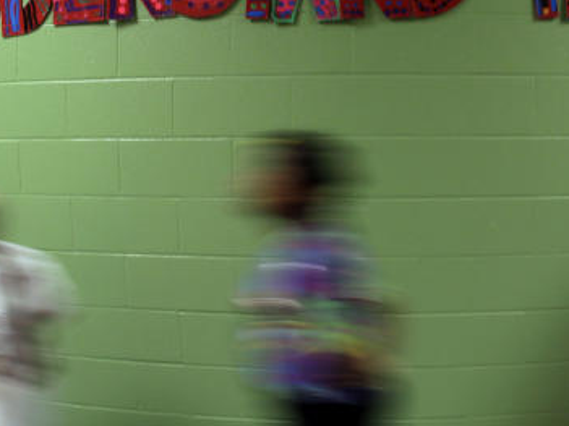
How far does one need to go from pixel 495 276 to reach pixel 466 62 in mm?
798

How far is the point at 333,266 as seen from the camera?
1.47m

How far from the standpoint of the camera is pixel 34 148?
262 cm

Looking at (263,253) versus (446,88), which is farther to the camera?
(446,88)

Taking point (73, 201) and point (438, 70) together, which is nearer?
point (438, 70)

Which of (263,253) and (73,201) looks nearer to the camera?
(263,253)

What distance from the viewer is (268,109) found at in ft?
7.31

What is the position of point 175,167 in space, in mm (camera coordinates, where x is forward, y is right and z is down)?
(2366, -367, -169)

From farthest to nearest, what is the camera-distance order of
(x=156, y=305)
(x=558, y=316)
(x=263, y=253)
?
(x=156, y=305) → (x=558, y=316) → (x=263, y=253)

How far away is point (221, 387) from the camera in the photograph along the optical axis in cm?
237

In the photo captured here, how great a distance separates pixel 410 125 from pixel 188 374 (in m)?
1.29

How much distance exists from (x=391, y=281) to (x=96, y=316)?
1.19m

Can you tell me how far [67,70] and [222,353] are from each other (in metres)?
1.25

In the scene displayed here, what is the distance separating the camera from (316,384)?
1452mm

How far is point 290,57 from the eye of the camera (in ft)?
7.22

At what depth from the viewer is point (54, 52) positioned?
8.39ft

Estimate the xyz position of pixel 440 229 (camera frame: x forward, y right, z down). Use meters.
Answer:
(2.10, 0.59, 0.06)

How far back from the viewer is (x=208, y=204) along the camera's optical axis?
2329 mm

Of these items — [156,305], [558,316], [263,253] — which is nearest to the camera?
[263,253]

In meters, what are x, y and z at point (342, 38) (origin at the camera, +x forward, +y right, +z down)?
(2.14, 0.23, -0.63)

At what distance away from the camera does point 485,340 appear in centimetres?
210

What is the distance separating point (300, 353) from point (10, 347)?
2.75 ft

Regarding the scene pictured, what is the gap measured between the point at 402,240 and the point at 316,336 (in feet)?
2.59
